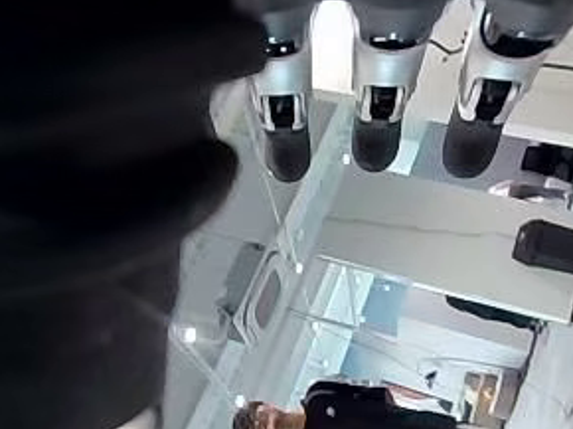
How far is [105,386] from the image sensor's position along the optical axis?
0.221 ft

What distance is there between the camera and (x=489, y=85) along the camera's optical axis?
14.9 centimetres

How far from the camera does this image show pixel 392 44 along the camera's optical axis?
141 mm

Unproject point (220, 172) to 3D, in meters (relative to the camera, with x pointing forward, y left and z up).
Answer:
(0.068, 0.007, 0.004)

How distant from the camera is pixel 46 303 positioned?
6.0 cm

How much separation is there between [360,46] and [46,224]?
0.360 ft

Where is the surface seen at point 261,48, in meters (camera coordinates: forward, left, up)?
(0.068, 0.003, 0.018)

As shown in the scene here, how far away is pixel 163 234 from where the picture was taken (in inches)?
2.50

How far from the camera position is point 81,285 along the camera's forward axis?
6.1 centimetres

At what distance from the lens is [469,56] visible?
0.147 m

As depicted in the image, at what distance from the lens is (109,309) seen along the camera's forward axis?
6.5 cm

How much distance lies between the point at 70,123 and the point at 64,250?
0.012 metres

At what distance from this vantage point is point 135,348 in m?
0.069

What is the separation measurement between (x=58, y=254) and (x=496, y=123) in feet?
0.453

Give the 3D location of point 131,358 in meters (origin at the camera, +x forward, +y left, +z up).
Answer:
(0.069, 0.018, -0.017)
